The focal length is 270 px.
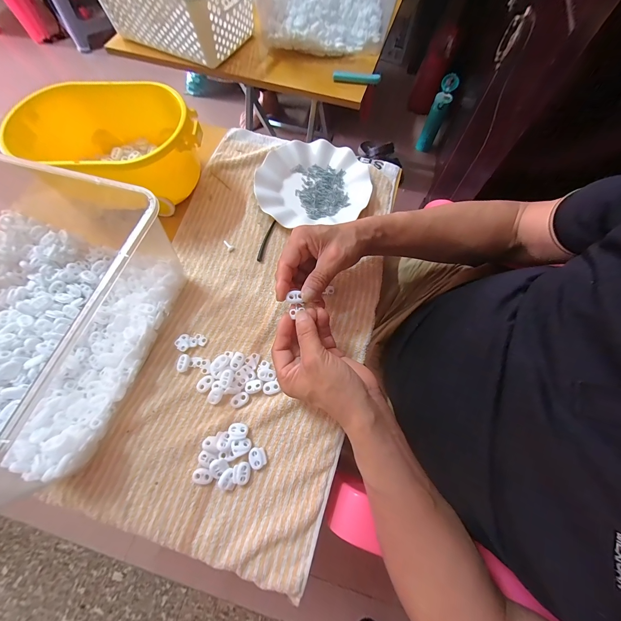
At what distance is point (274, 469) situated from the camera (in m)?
0.305

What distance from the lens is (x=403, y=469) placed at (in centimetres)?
24.8

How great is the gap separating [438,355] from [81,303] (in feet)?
1.547

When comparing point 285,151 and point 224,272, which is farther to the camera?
point 285,151

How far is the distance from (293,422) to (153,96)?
1.665ft

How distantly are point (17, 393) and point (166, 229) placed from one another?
272 mm

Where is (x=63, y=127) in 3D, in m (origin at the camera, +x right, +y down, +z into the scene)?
(-0.383, -0.285, 0.419)

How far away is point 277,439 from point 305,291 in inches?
6.92

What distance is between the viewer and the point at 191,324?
36.5 cm

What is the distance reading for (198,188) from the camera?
451mm

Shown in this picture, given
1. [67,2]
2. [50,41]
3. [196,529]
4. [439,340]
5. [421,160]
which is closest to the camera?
[196,529]

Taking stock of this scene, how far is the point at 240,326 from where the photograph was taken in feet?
1.204

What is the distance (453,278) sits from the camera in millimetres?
433

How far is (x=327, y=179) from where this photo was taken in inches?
17.90

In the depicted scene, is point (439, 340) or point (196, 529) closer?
point (196, 529)

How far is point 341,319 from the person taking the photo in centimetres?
36.8

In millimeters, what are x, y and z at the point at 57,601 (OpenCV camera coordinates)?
(-608, 700, 649)

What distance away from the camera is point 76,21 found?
140.9 centimetres

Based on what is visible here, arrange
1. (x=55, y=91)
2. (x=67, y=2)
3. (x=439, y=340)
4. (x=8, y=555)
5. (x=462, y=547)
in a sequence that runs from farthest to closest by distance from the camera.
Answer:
(x=67, y=2) → (x=8, y=555) → (x=55, y=91) → (x=439, y=340) → (x=462, y=547)

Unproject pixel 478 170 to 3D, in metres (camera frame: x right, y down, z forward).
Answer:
(0.492, -0.411, 0.792)

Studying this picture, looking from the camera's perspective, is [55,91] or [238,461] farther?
[55,91]

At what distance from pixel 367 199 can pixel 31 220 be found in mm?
477

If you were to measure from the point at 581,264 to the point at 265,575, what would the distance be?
42.2cm
